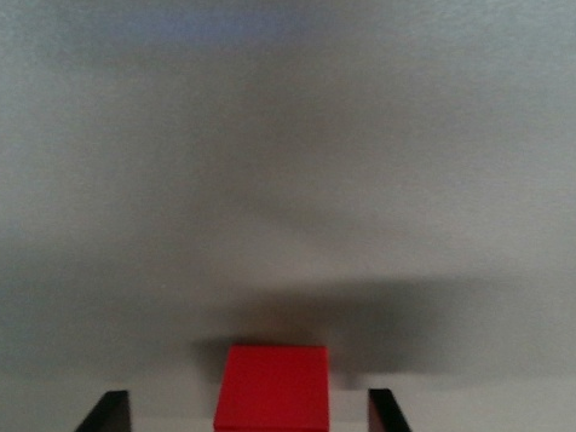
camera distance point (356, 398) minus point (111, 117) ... 4.2 cm
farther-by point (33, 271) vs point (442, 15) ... 4.1 cm
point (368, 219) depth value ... 13.8 cm
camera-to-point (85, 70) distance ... 12.3 cm
